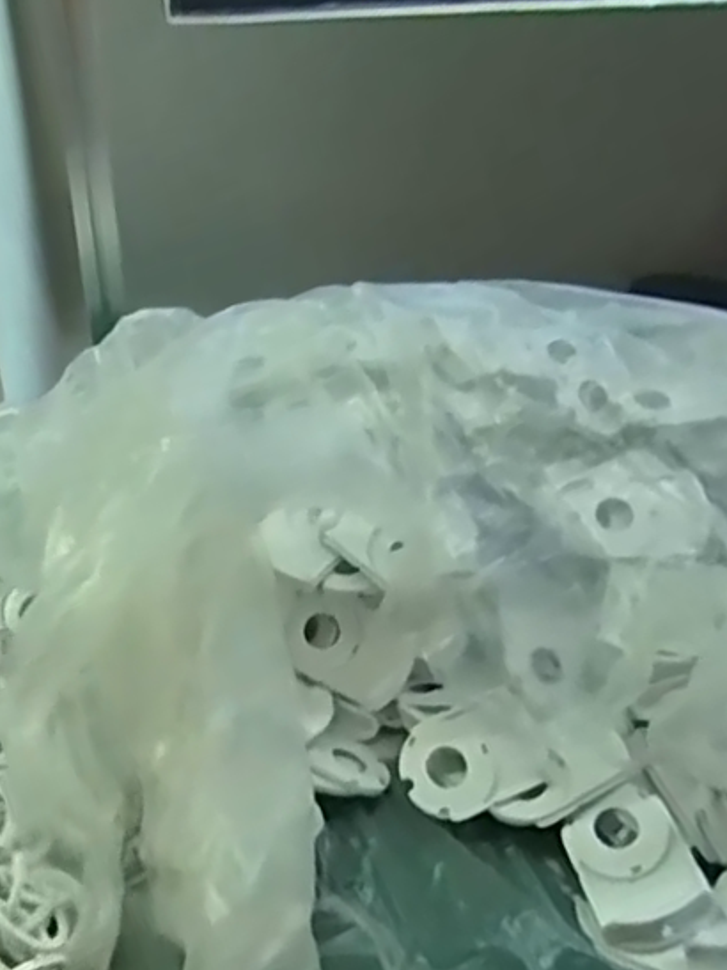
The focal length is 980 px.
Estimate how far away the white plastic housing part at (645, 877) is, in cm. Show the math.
Edges: (597, 800), (673, 941)
Real size ~ 8.5 cm
Apparent size = sqrt((673 - 597)**2 + (941 - 800)**2) = 160 px
Distance from the camera = focal length * real size / apparent size = 980 * 8.5 / 160 = 52.1 cm
